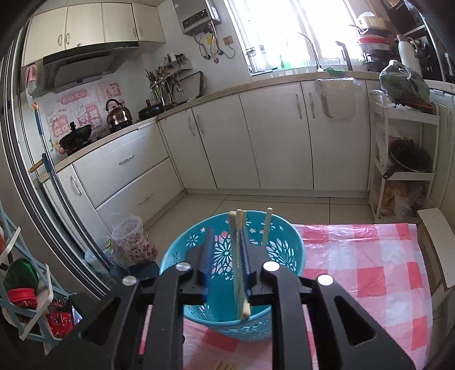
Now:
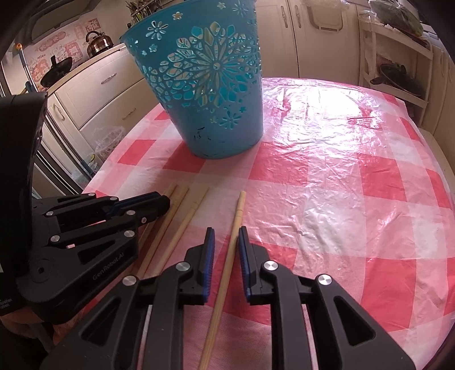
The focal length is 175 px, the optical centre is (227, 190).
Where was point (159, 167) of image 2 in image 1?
[198, 339]
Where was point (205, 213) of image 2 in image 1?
out of view
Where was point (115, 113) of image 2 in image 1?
[132, 197]
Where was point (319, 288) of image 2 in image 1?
on the gripper
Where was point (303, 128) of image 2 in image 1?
hidden
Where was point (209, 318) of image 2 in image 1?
out of view
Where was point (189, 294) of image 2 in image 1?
on the gripper
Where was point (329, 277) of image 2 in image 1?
on the gripper
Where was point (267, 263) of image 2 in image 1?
on the gripper
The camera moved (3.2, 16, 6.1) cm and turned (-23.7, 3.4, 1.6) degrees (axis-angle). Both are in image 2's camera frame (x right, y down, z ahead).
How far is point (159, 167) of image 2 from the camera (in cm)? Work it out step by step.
Same point in image 1: (198, 339)
Lens distortion: too large to triangulate
Depth ≈ 20.4 cm
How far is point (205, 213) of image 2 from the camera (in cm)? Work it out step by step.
Same point in image 1: out of view, so can't triangulate
Depth ≈ 14.9 cm
